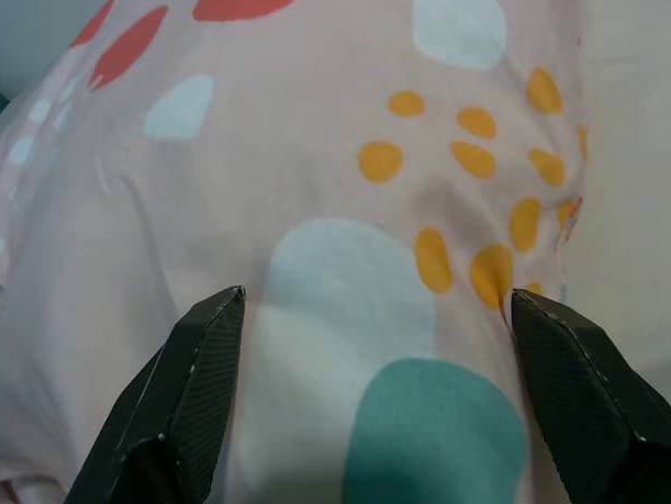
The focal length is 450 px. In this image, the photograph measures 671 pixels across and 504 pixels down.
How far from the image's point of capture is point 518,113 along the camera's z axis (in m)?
0.137

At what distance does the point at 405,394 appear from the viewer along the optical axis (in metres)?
0.098

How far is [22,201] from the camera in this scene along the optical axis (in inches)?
7.12

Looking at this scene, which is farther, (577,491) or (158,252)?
(158,252)

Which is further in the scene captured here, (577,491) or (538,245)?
(538,245)

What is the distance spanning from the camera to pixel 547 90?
14.3 cm

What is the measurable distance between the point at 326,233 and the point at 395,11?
0.272ft

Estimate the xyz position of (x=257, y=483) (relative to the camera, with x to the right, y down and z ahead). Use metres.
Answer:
(-0.017, 0.051, 0.100)

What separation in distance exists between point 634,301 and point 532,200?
0.273 feet

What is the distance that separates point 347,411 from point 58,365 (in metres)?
0.083

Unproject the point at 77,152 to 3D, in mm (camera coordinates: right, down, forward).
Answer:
(-94, -36, 162)

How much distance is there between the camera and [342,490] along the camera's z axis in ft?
0.308

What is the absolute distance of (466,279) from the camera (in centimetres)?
11.2

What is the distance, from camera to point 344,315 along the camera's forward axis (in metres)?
0.107

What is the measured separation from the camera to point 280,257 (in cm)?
11.4

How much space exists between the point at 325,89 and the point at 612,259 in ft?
0.471

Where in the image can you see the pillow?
[351, 204]

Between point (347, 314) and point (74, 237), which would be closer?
point (347, 314)
